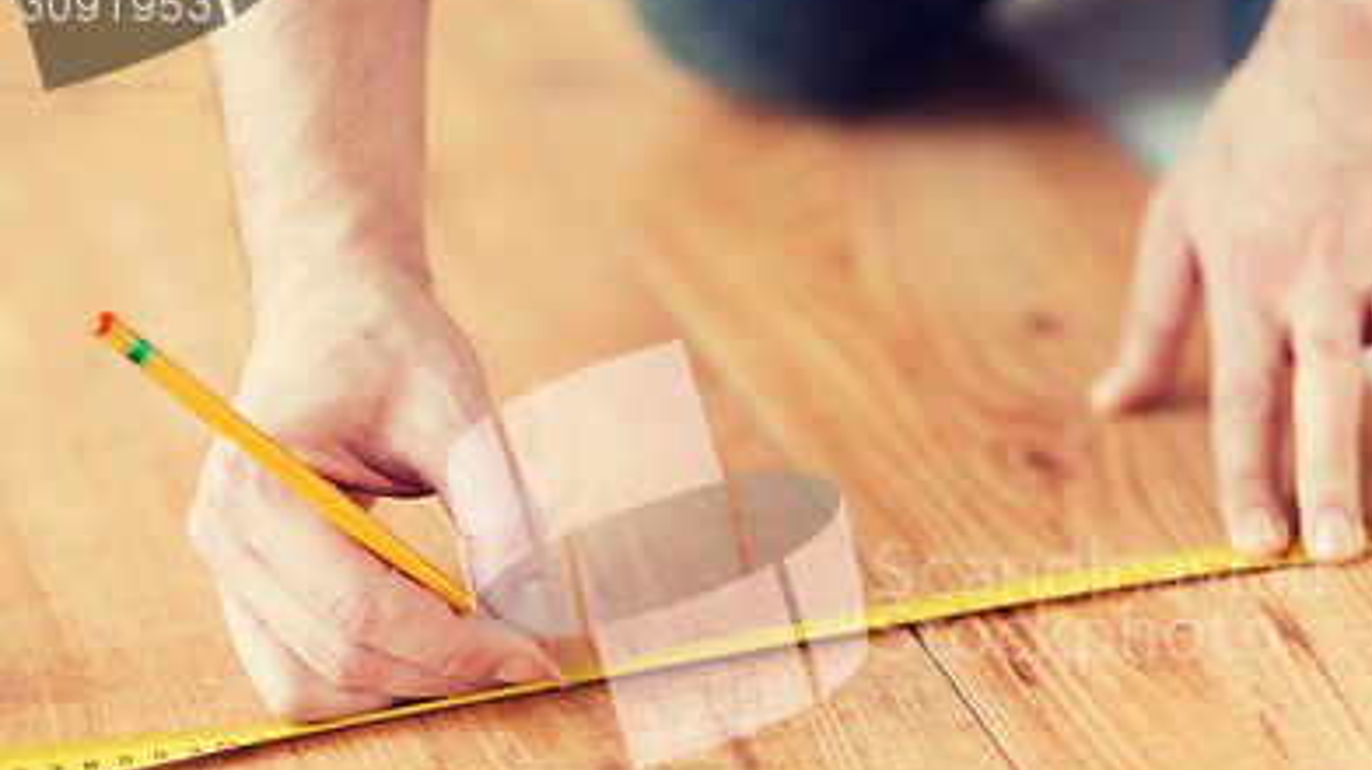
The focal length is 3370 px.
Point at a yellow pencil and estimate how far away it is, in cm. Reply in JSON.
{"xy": [281, 463], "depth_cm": 98.8}
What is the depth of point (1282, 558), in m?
1.107
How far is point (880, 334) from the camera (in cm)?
126.8
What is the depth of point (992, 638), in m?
1.076
